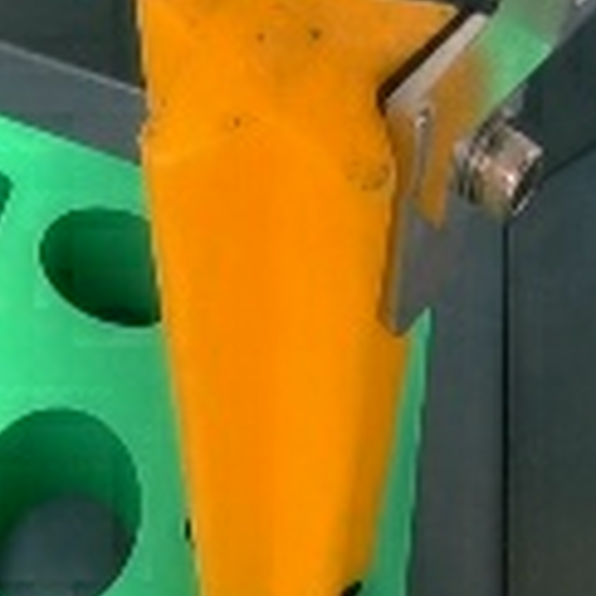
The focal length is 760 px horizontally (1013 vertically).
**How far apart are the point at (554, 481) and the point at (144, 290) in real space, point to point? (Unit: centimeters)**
17.6 cm

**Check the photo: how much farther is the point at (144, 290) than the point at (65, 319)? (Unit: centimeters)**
4.5 cm

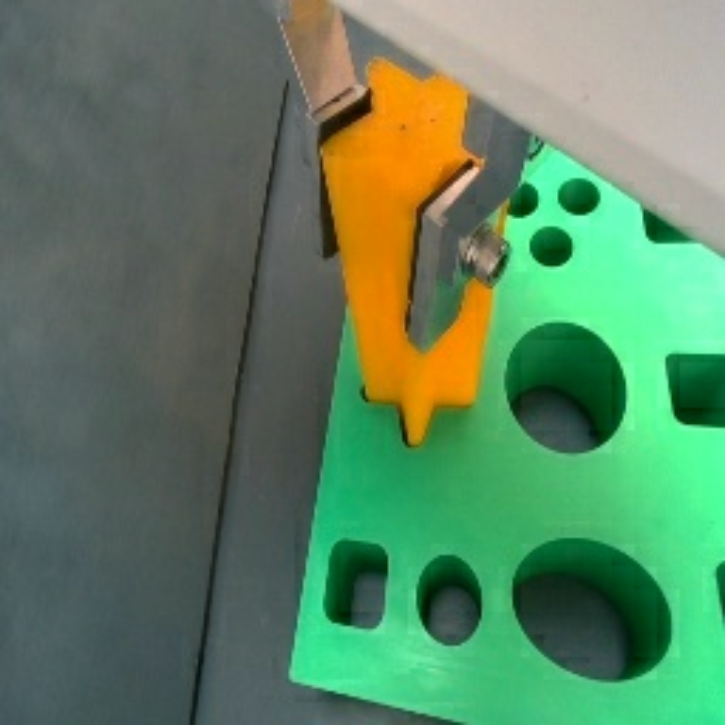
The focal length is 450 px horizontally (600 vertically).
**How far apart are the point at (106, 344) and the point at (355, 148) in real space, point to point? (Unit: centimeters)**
20.2 cm

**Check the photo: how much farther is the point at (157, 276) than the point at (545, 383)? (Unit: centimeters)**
4.6 cm

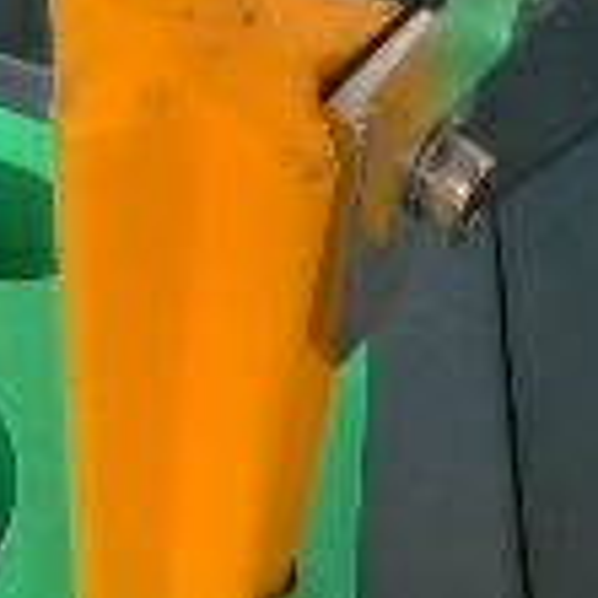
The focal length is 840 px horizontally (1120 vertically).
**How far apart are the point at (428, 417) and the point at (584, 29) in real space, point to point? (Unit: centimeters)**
14.2 cm

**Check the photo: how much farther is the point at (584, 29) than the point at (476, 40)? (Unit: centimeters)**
25.5 cm

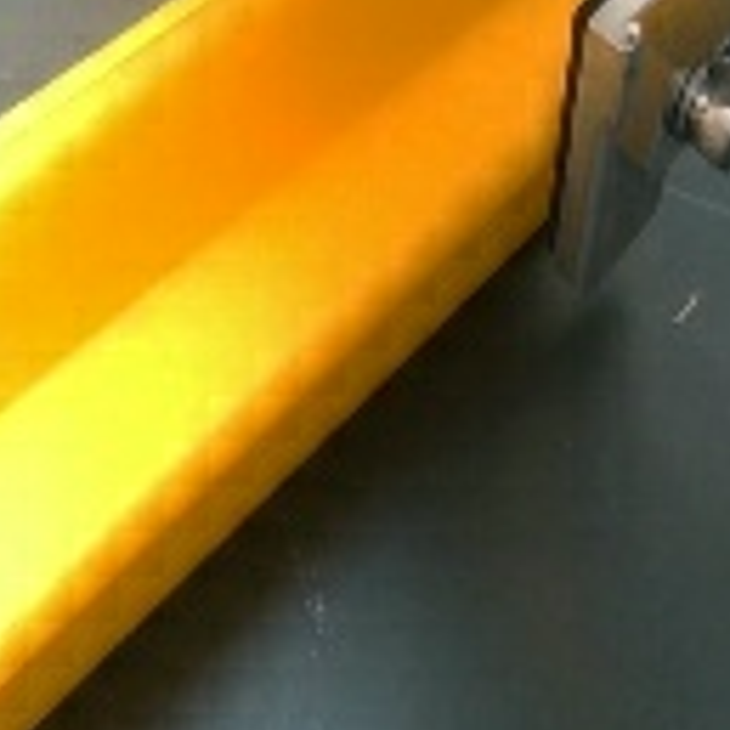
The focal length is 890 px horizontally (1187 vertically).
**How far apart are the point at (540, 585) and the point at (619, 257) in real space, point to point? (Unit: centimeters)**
4.7 cm

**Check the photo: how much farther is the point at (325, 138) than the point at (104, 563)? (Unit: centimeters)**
2.2 cm

